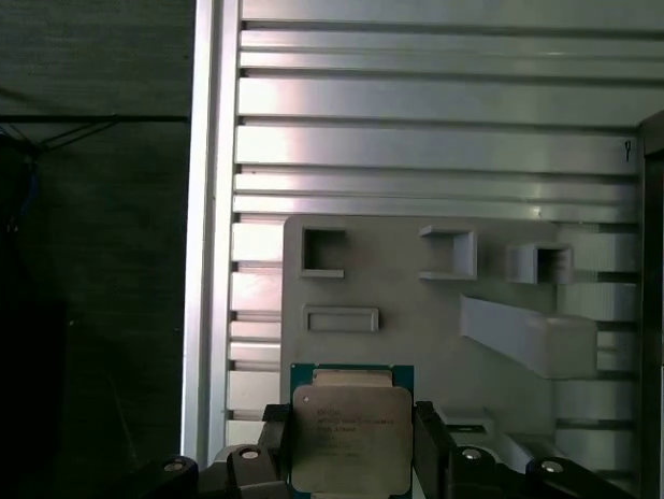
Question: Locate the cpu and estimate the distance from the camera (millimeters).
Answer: <351, 438>, 149 millimetres

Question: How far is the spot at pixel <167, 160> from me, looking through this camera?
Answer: around 1210 millimetres

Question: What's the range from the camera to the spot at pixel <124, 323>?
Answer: around 1186 millimetres

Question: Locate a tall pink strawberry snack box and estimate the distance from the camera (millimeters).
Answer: not in this picture

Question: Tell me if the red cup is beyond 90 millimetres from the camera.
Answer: red cup not found

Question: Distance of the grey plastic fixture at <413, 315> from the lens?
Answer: around 337 millimetres

